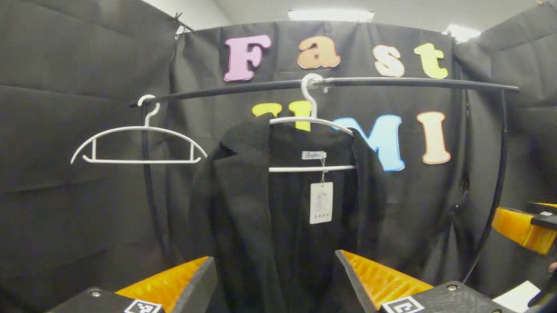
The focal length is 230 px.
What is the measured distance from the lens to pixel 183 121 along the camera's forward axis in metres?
1.26

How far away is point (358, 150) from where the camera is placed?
0.47 m

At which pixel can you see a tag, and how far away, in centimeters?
(322, 202), 47.4 centimeters

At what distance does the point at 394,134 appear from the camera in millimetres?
1001

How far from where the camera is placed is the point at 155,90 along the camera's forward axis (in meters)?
1.16

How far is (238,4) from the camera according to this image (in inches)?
98.77

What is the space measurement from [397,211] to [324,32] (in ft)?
3.97

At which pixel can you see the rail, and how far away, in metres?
(350, 81), 0.415 metres

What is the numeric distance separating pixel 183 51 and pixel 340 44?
1.02 m

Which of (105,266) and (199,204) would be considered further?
(105,266)

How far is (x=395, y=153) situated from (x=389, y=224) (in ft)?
1.24

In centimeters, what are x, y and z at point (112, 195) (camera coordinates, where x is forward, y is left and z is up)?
(86.4, 77.6, -22.2)

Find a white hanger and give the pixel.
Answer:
[312,119]

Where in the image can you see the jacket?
(273, 233)

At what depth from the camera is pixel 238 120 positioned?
1.25 m

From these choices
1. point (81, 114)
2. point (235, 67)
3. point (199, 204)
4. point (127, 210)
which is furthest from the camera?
point (235, 67)

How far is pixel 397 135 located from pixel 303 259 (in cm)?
81.2

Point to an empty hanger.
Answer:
(138,143)

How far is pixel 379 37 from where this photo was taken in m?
1.06

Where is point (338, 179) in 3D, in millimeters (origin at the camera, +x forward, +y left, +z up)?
(484, -130, -58)

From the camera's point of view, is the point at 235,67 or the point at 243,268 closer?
the point at 243,268

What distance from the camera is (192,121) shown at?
1.26 meters
